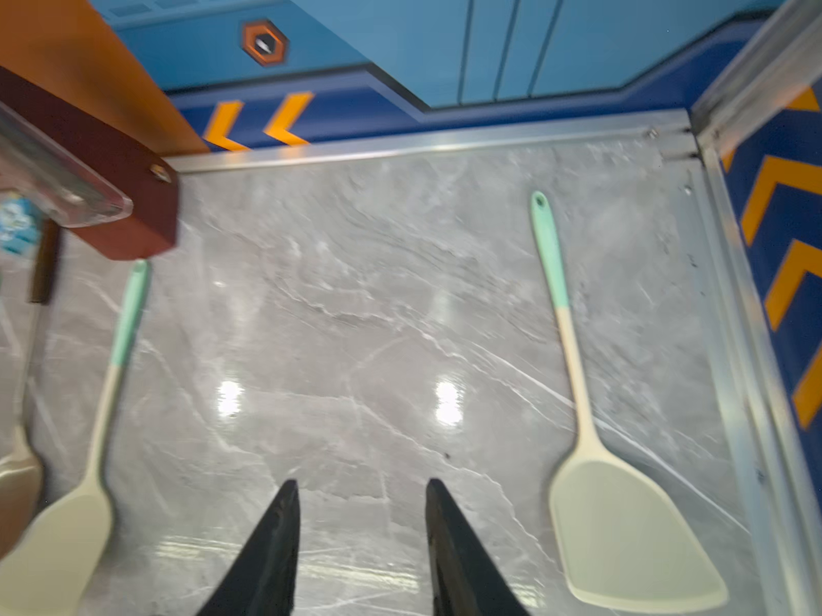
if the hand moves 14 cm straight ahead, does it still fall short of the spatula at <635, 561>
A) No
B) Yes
A
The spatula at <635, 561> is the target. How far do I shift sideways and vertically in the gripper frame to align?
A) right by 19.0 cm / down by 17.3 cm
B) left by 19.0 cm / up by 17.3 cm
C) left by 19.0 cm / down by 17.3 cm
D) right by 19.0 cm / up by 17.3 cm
A
